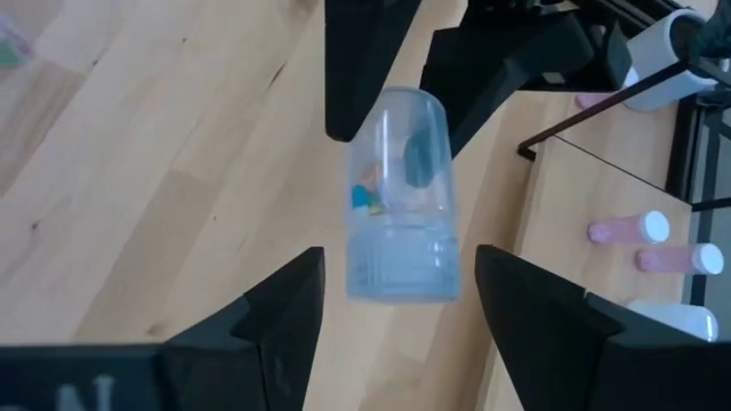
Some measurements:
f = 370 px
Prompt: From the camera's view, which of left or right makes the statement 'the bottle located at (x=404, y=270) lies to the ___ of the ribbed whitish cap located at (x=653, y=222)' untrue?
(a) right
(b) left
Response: a

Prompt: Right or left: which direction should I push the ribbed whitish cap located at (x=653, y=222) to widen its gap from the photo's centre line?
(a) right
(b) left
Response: a

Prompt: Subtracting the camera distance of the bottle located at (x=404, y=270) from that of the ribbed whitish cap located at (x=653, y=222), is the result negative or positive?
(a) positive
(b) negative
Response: a

